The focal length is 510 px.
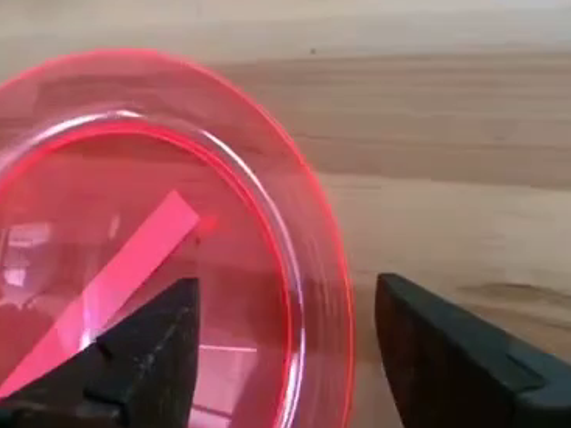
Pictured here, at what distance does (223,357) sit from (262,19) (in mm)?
93

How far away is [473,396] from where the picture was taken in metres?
0.070

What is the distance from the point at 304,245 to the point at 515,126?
0.055 metres

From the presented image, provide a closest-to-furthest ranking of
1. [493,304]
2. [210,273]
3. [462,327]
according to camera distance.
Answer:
1. [462,327]
2. [493,304]
3. [210,273]

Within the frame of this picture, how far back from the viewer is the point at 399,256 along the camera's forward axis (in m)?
0.119

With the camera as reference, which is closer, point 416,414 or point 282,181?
point 416,414

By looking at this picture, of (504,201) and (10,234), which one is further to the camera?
(10,234)

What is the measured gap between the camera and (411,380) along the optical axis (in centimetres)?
8.9

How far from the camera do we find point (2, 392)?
0.468 feet

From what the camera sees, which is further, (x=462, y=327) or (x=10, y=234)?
(x=10, y=234)

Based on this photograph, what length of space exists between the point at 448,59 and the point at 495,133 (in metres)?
0.021

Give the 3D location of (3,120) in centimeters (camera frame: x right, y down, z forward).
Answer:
(-9.7, -3.2, 16.6)

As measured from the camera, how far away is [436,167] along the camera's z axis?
12.0 cm

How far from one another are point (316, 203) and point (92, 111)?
3.13 inches

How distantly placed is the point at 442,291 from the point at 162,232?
2.89 inches

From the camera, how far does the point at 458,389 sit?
0.074 m

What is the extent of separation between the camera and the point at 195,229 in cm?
13.5

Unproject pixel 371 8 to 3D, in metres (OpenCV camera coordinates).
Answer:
(0.022, -0.054, 0.133)

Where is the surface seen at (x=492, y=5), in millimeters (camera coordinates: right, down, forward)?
(49, -50, 124)

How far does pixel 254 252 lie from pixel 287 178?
2.1 centimetres

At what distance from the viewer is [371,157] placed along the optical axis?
125mm

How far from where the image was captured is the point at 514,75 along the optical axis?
0.120m

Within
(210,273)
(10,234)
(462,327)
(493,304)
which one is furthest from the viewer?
(10,234)
